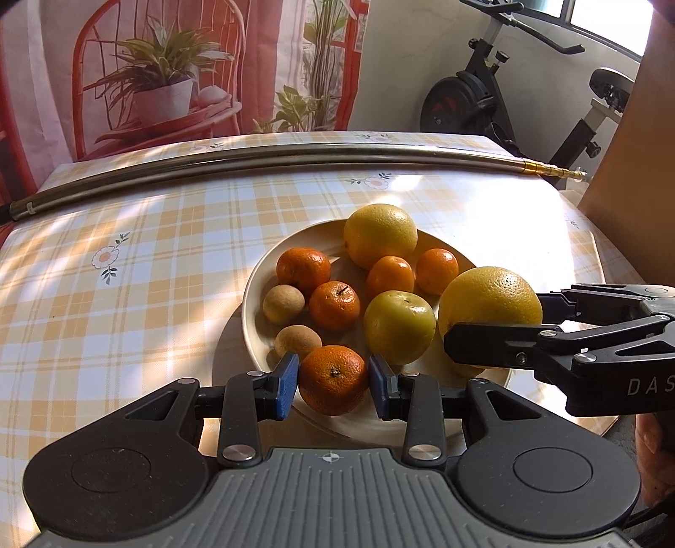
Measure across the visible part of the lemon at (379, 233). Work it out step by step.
Actual size ≈ 5.9 cm
Edges: (344, 244), (414, 223)
Apparent size = √((414 − 344)² + (244 − 223)²) = 73 px
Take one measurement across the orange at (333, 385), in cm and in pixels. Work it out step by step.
Actual size ≈ 3.3 cm
Edges: (333, 345), (333, 415)
Apparent size = 415 − 345 = 70 px
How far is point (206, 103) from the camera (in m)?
0.597
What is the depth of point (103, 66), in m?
0.354
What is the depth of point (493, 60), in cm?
89.5
